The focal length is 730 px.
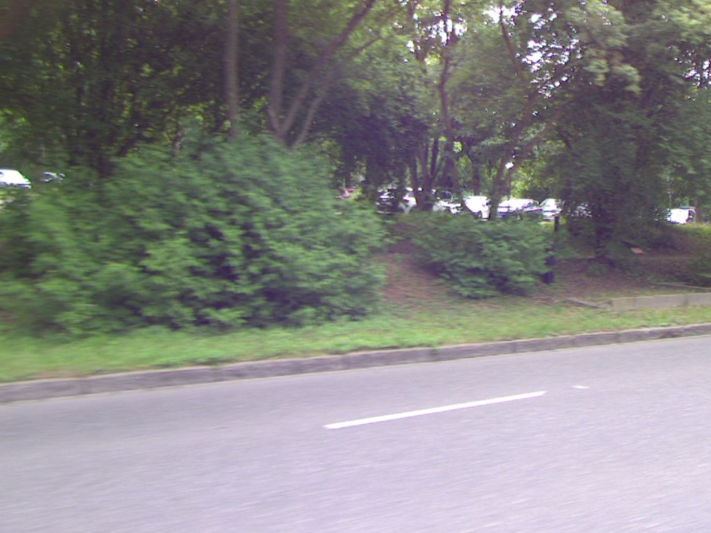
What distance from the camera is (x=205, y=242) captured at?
9.91 meters

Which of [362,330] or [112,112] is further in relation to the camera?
[112,112]

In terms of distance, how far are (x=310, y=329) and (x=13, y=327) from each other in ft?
11.1

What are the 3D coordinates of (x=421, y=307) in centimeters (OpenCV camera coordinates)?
(105, 60, 1146)

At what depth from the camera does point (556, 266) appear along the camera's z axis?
49.5 feet

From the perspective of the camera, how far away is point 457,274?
12974mm

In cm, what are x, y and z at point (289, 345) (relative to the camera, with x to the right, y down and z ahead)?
(-71, 84, 822)

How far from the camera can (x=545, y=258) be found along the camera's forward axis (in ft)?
43.7

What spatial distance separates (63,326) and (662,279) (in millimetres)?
11537

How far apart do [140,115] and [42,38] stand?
2.46 meters

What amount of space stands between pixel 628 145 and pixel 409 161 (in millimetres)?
9341

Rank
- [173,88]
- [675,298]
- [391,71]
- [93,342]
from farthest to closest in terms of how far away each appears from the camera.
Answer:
[391,71], [173,88], [675,298], [93,342]

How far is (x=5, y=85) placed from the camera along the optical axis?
1608 cm

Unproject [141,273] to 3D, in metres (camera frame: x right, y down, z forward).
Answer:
(-2.71, 0.07, 9.62)

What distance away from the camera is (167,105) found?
18175mm

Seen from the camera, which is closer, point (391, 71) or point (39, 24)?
point (39, 24)

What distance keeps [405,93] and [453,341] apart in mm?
11853

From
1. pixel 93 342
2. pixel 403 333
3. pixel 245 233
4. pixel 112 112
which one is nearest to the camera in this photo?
pixel 93 342

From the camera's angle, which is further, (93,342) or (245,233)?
(245,233)

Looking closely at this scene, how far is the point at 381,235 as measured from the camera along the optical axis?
11.6 meters

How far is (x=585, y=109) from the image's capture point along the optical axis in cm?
1427

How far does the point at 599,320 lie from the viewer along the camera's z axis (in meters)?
10.3

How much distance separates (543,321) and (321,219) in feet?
11.1
